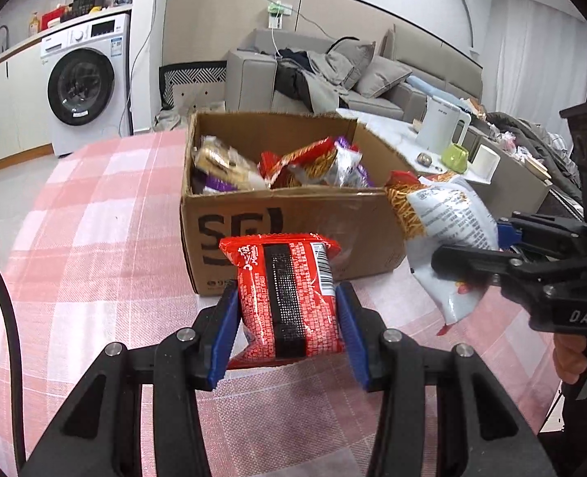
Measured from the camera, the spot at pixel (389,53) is 7 ft away.
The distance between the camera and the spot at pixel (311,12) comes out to 6 ft.
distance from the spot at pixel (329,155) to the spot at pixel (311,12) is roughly 9 ft
